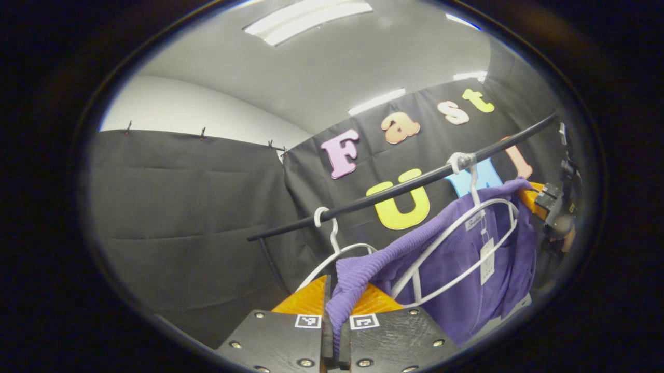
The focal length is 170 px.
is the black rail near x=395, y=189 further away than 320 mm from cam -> No
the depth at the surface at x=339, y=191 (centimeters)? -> About 107.4 cm.
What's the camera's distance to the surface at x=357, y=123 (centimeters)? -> It's about 107.5 cm away.
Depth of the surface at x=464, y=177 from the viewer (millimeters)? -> I'd say 656 mm.
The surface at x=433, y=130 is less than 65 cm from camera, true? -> No
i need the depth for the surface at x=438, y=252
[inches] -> Close to 6.0 in.
